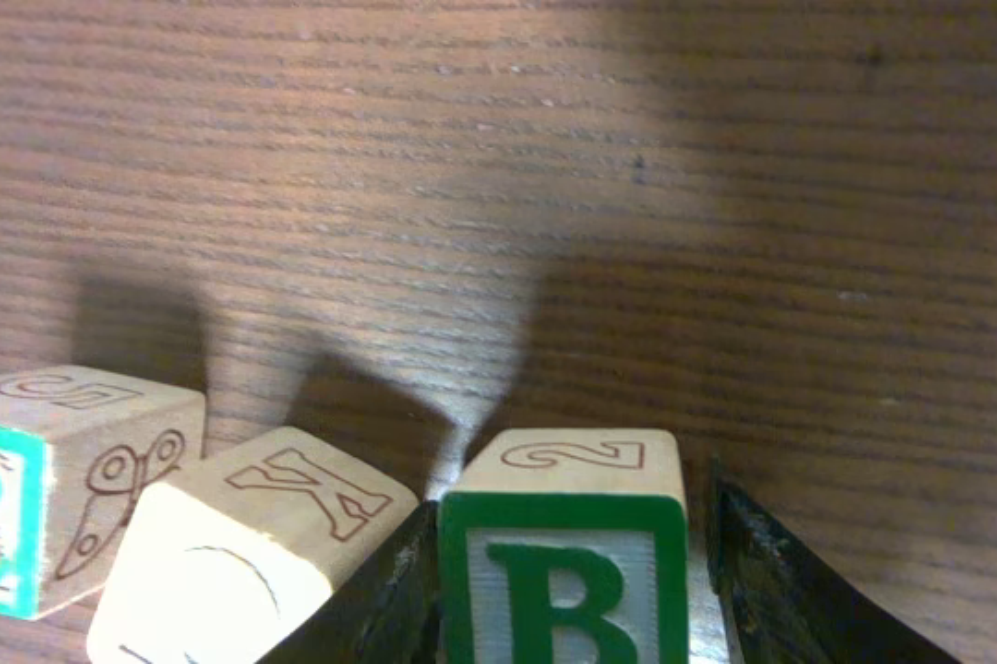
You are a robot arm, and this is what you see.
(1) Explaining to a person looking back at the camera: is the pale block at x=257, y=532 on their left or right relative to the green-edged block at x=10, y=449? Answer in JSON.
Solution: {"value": "left"}
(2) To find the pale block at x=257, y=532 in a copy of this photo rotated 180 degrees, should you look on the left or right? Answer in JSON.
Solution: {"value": "right"}
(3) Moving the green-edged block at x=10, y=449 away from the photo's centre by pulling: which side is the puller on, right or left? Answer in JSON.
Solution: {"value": "left"}
